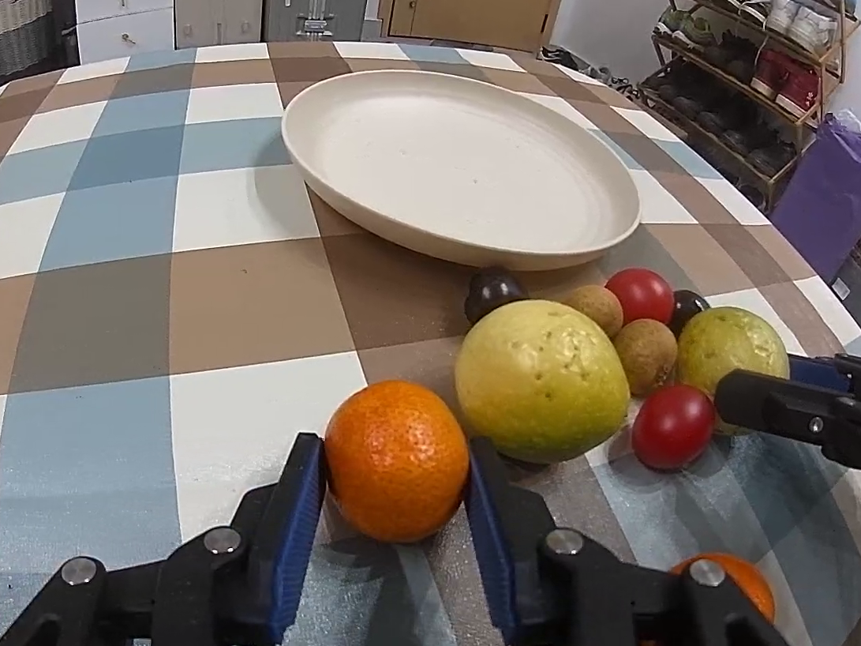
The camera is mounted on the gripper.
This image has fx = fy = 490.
Question: Which statement about distance from the camera is false: the red fruit located at (645,296) is nearer or the orange located at (395,446) is nearer?
Answer: the red fruit is nearer

Question: Would a stick that only spans the distance from the camera to the red fruit located at (645,296) be long enough to touch the orange located at (395,446) from the camera?
Answer: yes

Question: Suppose the robot wants the red fruit located at (645,296) to leave its view as fast as possible. Should it rotate the camera left or right?
Answer: left

Question: To approach the green-yellow fruit located at (540,378) from the side away from the orange located at (395,446), do I come in from the left or right, in the camera view?
Answer: right

